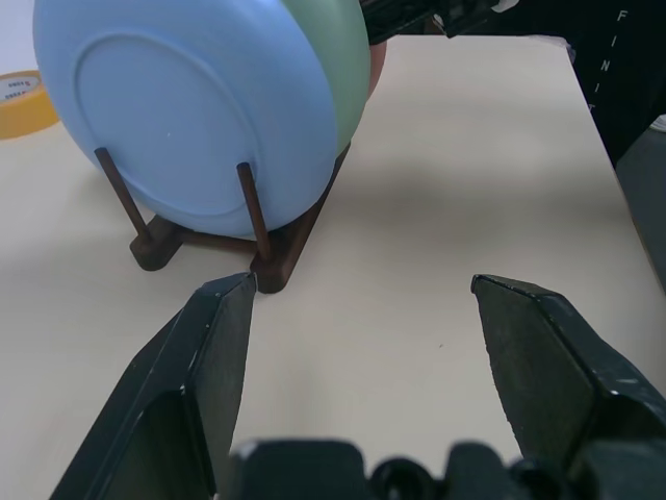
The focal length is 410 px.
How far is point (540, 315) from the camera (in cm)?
7.3
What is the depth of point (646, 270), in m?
0.261
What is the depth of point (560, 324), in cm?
6.9
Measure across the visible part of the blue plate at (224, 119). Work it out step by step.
Real size ~ 17.3 cm
Opposite edges: (60, 119), (359, 119)
Apparent size = 359 - 60 = 299 px
